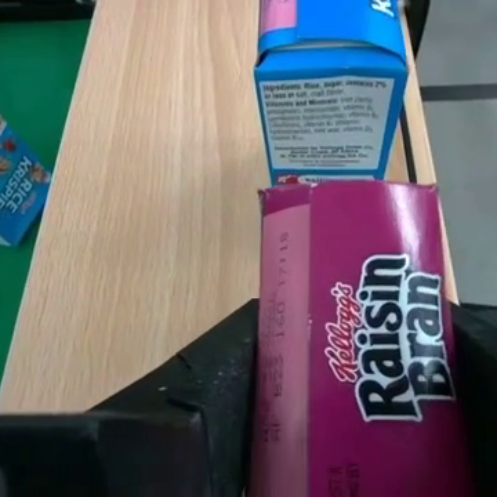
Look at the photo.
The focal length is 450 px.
Measured at the fingertips, my distance to the blue box located at <330, 97> is sixty-two millimetres.
Measured at the fingertips, my distance to the pink Raisin Bran box located at <352, 347> is thirty-one millimetres.
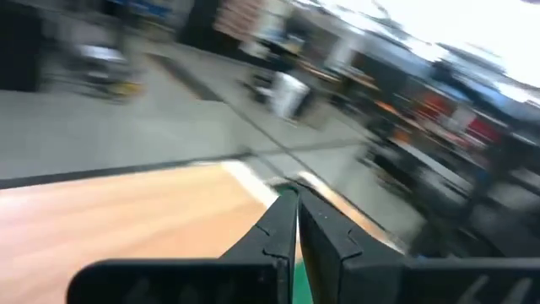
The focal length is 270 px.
Measured at the fingertips, my distance to the shelf board located at <126, 220> is two hundred twenty-five millimetres.
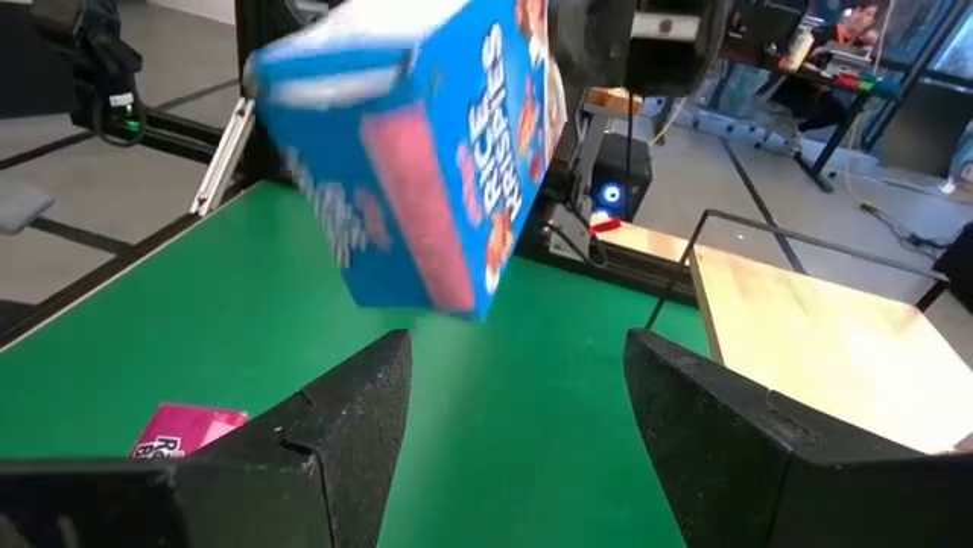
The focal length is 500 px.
Measured at the fingertips, my distance to the blue box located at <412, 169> is forty-seven millimetres.
